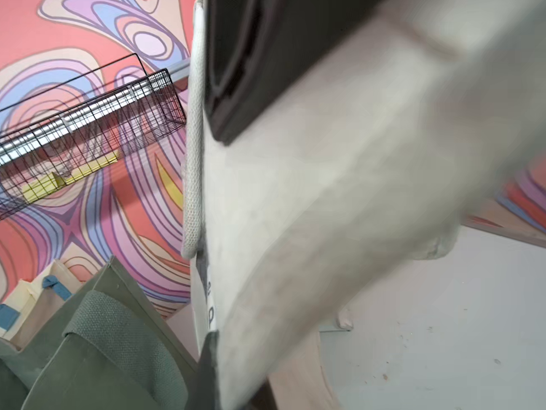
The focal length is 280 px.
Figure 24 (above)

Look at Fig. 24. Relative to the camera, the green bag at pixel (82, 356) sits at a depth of 20.0 cm.
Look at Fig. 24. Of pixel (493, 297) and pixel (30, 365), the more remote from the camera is pixel (493, 297).
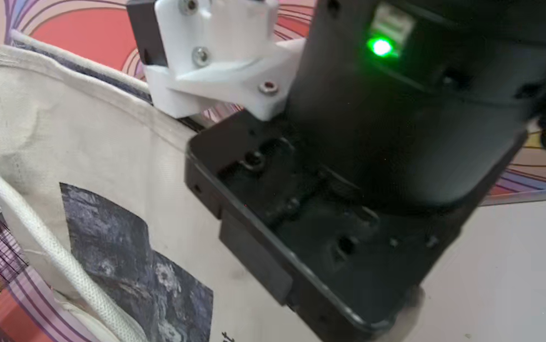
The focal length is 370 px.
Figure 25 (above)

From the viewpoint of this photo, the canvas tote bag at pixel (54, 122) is 21.5 cm away.
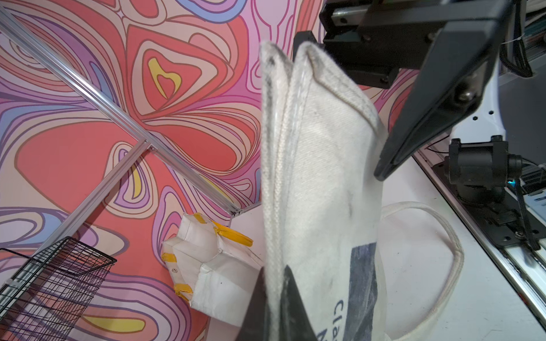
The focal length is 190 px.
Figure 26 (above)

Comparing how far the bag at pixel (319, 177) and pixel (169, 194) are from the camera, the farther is pixel (169, 194).
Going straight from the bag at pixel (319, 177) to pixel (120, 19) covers 67.9 cm.
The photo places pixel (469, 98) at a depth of 10.9 cm.
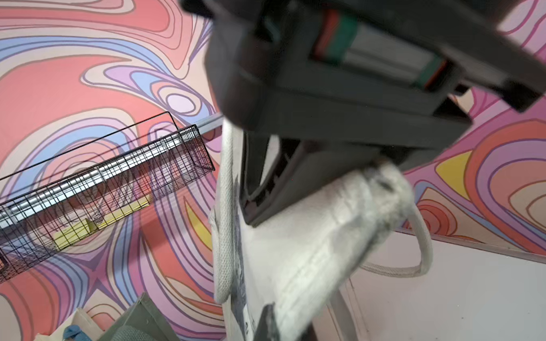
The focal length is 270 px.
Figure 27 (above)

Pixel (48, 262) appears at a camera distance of 54.6 cm.
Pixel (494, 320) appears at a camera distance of 41.0 cm.
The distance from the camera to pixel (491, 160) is 51.4 cm.
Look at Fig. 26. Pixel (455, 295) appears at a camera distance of 33.5 cm.
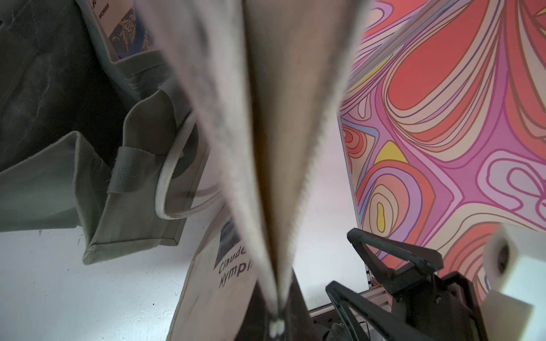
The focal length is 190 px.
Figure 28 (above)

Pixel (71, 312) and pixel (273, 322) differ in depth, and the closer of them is pixel (273, 322).
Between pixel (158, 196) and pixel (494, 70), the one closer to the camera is pixel (158, 196).
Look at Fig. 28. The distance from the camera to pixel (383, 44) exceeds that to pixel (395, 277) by 47.2 cm.
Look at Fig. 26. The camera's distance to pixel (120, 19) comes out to 49.6 cm.
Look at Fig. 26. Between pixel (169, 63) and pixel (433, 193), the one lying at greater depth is pixel (169, 63).
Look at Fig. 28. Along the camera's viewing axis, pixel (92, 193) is 16.6 cm out.
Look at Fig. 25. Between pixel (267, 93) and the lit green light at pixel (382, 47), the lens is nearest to the lit green light at pixel (382, 47).
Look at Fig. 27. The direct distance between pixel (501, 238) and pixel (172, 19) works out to 89.1 cm.
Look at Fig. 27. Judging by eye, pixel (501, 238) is 57.0 cm from the camera.
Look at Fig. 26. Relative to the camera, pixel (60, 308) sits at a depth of 41.5 cm.
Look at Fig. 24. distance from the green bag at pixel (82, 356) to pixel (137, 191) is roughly 44.4 cm
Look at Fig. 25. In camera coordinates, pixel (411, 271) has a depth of 9.1 cm.
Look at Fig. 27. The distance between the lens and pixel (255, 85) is 5.0 cm.
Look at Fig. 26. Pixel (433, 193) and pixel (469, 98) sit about 43.9 cm from each other.
